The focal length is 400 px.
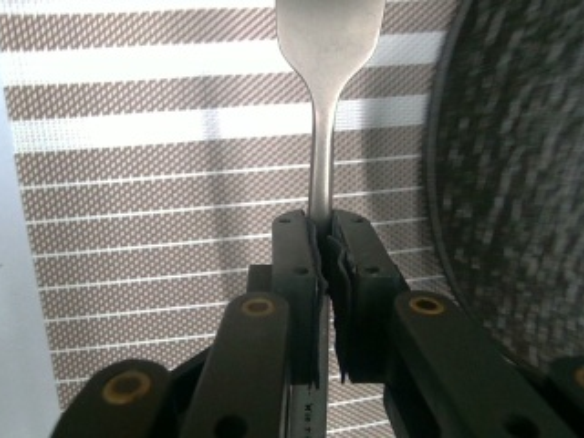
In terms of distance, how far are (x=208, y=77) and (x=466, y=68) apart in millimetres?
87

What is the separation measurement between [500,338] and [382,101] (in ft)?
0.335

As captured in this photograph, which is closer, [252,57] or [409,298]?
[409,298]

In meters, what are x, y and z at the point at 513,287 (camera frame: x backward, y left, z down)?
(-0.156, -0.086, 0.027)

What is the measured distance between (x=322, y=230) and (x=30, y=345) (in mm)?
127

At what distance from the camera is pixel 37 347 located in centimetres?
15.1

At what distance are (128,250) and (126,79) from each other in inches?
2.46

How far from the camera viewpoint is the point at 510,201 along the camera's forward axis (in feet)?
0.496

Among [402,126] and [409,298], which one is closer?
[409,298]

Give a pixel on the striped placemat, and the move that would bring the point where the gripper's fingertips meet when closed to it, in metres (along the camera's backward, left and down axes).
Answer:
(172,183), offset (-0.034, 0.051, -0.020)

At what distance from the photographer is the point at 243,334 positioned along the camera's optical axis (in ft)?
0.208

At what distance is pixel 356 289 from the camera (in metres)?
0.078

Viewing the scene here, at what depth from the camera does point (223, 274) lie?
15.5 cm

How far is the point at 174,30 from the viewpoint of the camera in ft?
0.449

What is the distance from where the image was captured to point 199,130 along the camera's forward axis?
0.474 ft

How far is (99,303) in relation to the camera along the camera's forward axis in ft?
0.495

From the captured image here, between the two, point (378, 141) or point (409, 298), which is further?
point (378, 141)

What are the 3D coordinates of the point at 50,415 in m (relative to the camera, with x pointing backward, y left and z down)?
(-0.157, 0.098, 0.079)
